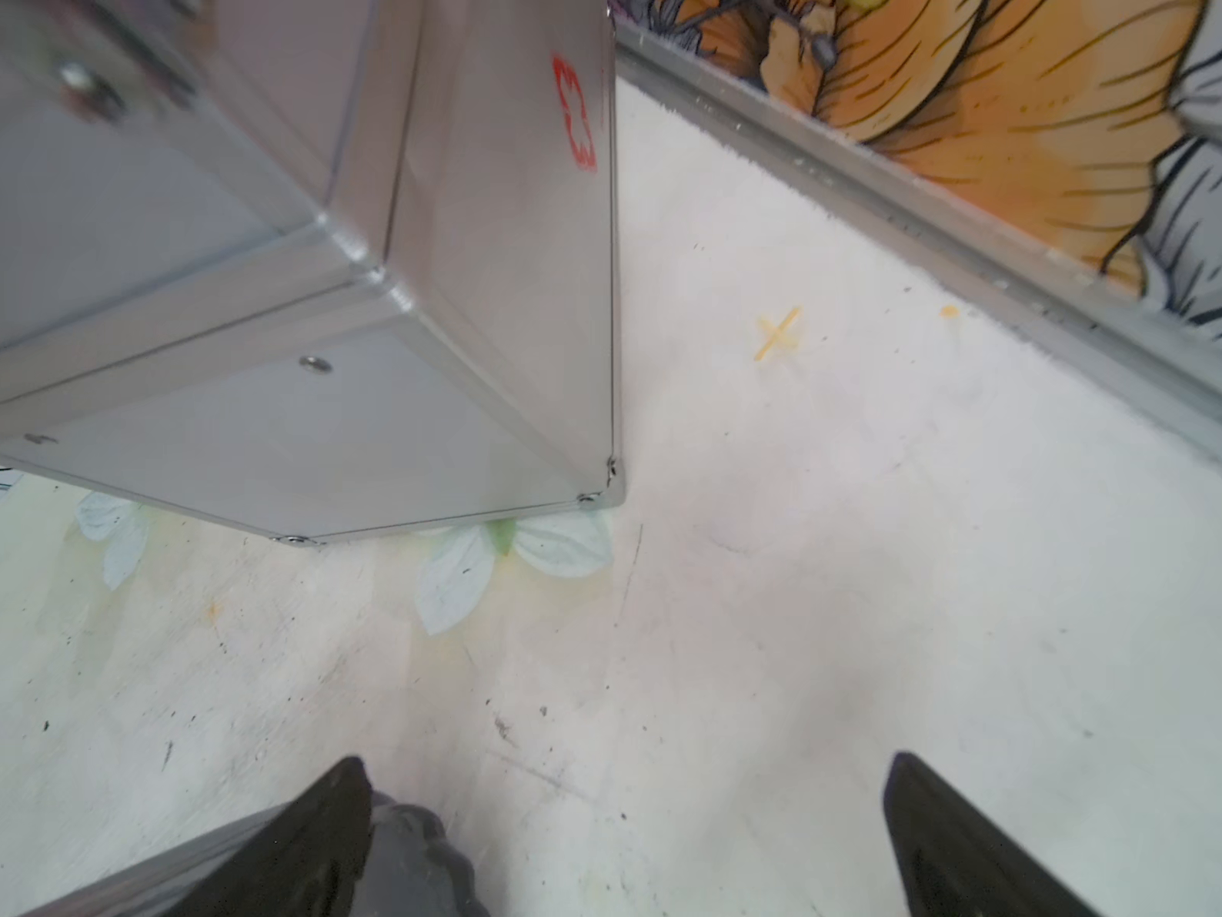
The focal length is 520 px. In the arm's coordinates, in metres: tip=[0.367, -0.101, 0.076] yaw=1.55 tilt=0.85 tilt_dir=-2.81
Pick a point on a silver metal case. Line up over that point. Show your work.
Silver metal case: pixel (300, 279)
Going straight down, the gripper lands at: (711, 736)
Offset right in the image ~ -0.035 m
Offset up in the image ~ 0.072 m
Image right, in the arm's axes = (cos(yaw), sin(yaw)) = (cos(1.55), sin(1.55)) = (0.021, 1.000)
Image up, in the arm's axes = (-sin(yaw), cos(yaw)) = (-1.000, 0.021)
Move = offset right * image right + offset up * image up = -0.035 * (0.021, 1.000) + 0.072 * (-1.000, 0.021) = (-0.073, -0.033) m
Target = tip + move = (0.367, -0.101) + (-0.073, -0.033) = (0.294, -0.134) m
Distance to move = sqrt((-0.073)**2 + (-0.033)**2) = 0.080 m
Lined up before moving (within 0.02 m)? 0.080 >= 0.02, so no
